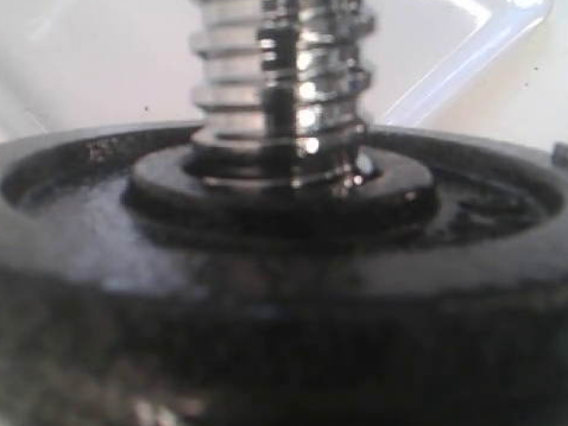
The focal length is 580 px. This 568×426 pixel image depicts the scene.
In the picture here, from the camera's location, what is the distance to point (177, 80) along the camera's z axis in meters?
0.240

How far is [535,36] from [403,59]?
0.073 metres

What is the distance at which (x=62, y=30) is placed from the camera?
0.774ft

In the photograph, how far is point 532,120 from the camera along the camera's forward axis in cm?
27.2

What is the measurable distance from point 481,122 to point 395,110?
0.134 feet

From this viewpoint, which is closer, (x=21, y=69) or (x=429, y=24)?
(x=21, y=69)

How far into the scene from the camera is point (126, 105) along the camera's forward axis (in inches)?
9.09

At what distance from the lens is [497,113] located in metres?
0.269

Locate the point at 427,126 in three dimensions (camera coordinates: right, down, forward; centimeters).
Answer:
(6.3, -3.8, 25.9)

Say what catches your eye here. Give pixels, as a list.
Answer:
- disc [248,331]
- bar [277,57]

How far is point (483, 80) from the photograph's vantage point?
0.897 feet

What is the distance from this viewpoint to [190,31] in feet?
0.819

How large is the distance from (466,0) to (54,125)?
202 millimetres

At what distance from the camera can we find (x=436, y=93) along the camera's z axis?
0.266m

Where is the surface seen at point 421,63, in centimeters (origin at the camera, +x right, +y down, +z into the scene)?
(6.3, -6.9, 27.0)

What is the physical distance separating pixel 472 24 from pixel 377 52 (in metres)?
0.054

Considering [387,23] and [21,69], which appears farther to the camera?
[387,23]
